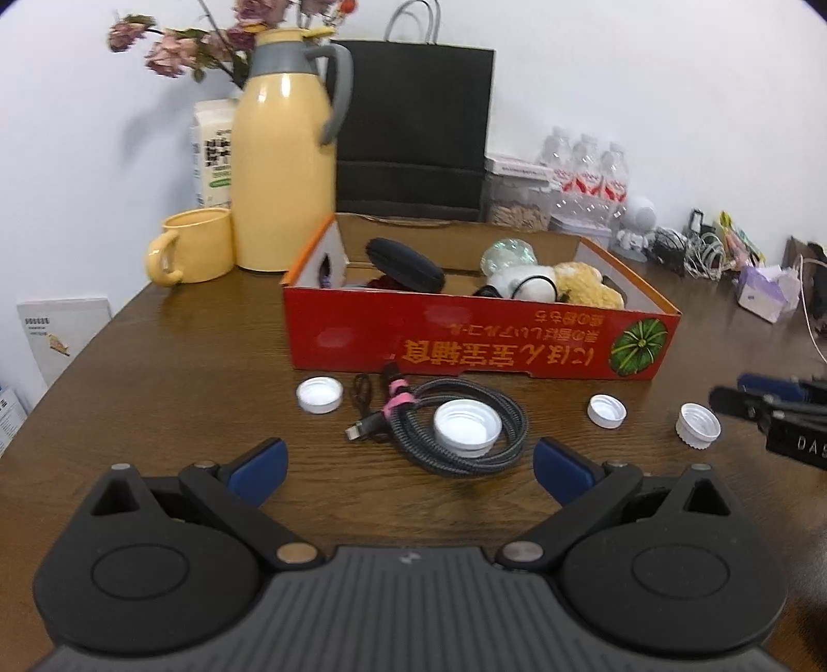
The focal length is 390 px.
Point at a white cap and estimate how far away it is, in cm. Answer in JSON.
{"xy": [320, 395], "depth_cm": 25.7}
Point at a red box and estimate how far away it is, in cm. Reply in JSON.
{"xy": [452, 332], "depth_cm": 27.6}
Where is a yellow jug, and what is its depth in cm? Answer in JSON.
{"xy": [285, 127], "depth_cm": 37.3}
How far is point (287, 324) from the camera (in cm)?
27.1
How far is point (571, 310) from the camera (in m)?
0.268
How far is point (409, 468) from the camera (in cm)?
22.1
